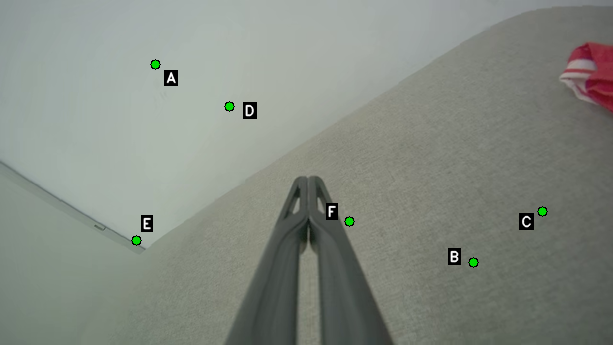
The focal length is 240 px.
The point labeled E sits 98.6 centimeters from the camera.
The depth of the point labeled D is 62.9 centimeters.
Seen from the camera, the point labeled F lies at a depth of 23.8 centimeters.
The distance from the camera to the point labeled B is 15.3 centimeters.
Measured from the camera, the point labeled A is 57.4 centimeters away.
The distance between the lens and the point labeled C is 14.8 centimeters.
